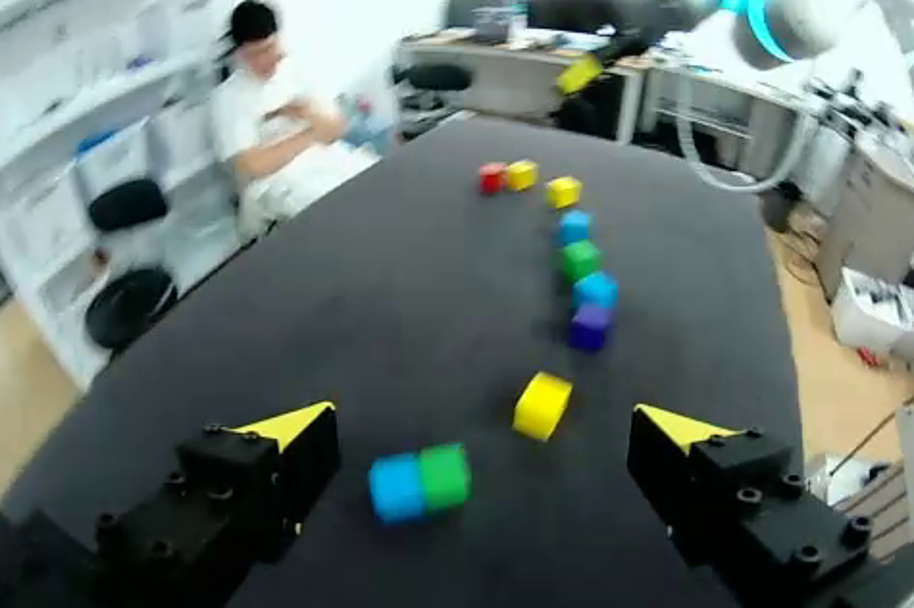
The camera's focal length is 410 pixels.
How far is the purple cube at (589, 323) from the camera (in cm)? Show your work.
Real size ≈ 4.3 cm
Endpoints: (583, 350), (594, 305)
Apparent size = sqrt((594 - 583)^2 + (350 - 305)^2) = 46 px
Depth = focal length * real size / apparent size = 410 * 4.3 / 46 = 38.3 cm
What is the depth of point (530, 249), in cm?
49.9
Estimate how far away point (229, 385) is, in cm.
31.7
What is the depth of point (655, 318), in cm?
40.0
